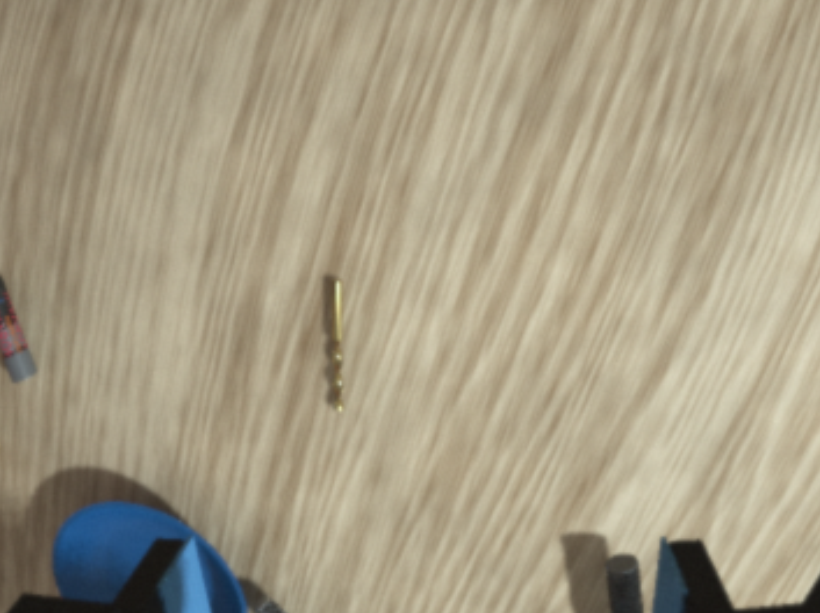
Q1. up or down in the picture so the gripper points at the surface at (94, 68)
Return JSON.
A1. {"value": "up"}

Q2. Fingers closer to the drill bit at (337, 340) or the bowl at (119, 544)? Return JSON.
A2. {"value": "drill bit"}

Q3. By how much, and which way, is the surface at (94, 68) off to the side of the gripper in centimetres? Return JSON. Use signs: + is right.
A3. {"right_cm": -15.6}

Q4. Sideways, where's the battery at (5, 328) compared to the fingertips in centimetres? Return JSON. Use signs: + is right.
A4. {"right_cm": -21.3}

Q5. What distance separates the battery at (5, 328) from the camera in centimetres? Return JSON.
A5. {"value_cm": 30.1}

